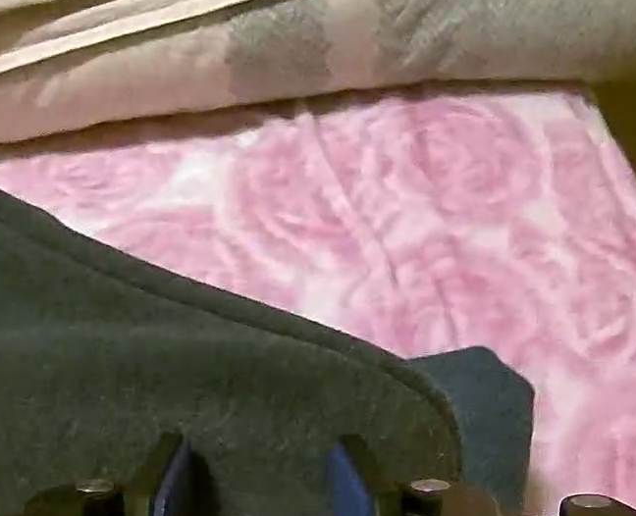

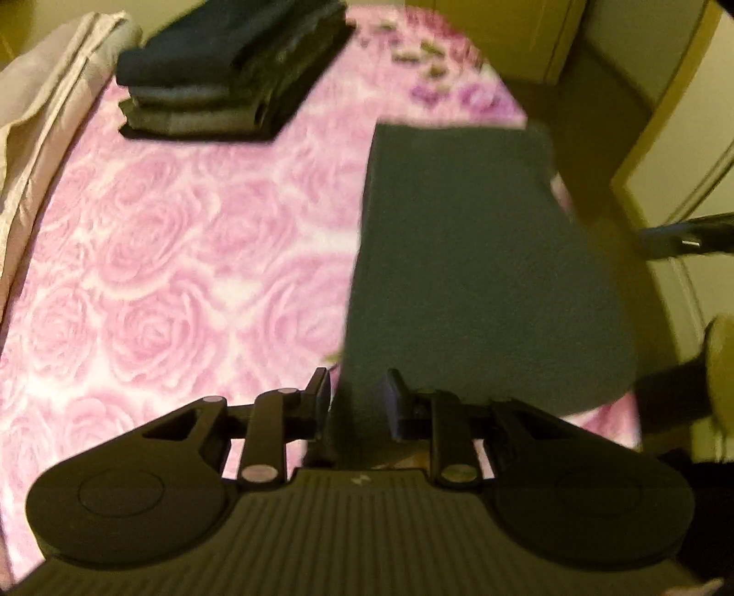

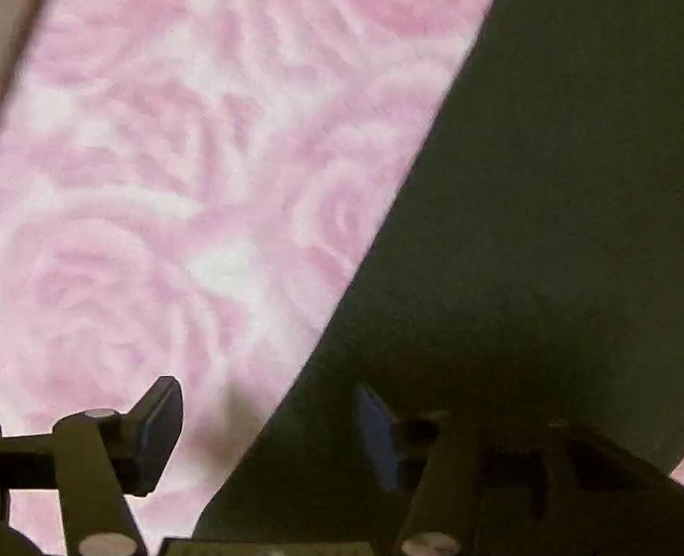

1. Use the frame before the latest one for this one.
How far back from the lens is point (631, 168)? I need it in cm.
108.2 centimeters
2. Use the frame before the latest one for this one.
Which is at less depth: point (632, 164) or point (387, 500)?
point (387, 500)
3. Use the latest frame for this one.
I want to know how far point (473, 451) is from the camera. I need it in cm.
9.0 centimeters
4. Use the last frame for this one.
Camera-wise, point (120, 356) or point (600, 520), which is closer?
point (600, 520)
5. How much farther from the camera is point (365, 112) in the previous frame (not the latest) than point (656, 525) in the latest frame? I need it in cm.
29.6 centimeters
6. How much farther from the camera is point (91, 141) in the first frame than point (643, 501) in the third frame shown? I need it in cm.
43.7 centimeters
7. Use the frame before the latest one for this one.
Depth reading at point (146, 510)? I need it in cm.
4.6 centimeters
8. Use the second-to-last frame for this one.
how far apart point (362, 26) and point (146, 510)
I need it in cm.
68.3 centimeters
